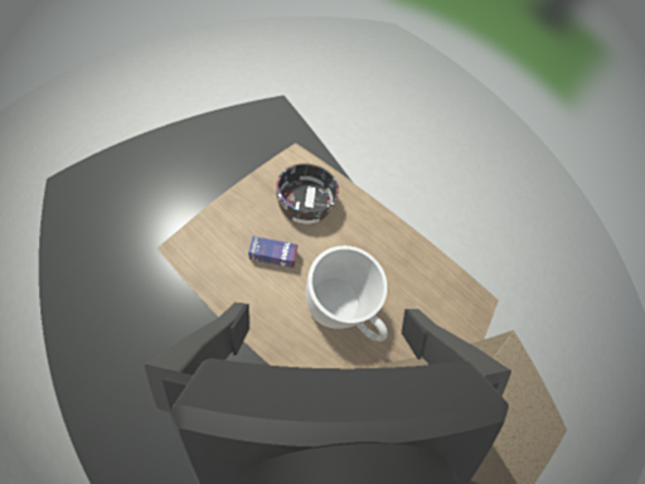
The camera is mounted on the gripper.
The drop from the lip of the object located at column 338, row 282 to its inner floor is 8.4 cm.
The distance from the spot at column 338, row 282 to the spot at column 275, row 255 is 10.5 cm.
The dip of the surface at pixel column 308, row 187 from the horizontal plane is 1 degree.
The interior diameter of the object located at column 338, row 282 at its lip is 9.1 cm.
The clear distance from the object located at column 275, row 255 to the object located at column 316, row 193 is 5.0 cm.
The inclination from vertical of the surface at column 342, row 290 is 89 degrees.
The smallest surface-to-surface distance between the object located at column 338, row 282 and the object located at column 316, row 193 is 8.6 cm.
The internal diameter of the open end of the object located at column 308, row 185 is 9.8 cm.
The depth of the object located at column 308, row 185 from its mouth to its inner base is 3.6 cm.
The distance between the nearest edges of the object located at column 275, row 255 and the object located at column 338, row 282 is 3.4 cm.
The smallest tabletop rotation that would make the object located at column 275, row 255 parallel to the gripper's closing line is 5 degrees.
